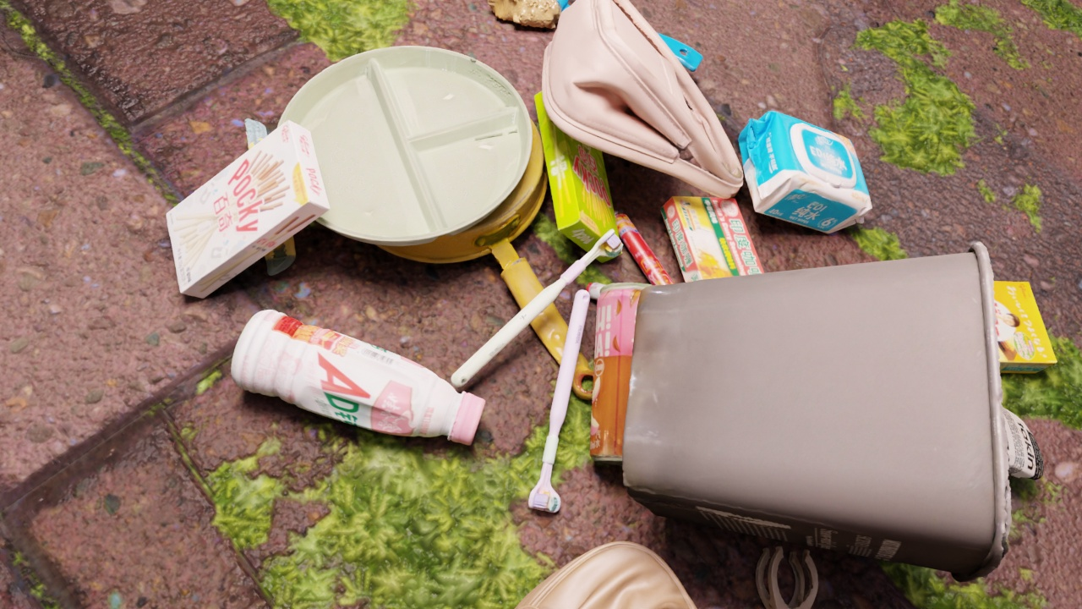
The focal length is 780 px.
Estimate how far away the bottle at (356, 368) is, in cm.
62.8
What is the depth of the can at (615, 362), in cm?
64.9
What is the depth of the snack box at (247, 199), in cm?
65.5
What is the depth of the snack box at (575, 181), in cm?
73.8
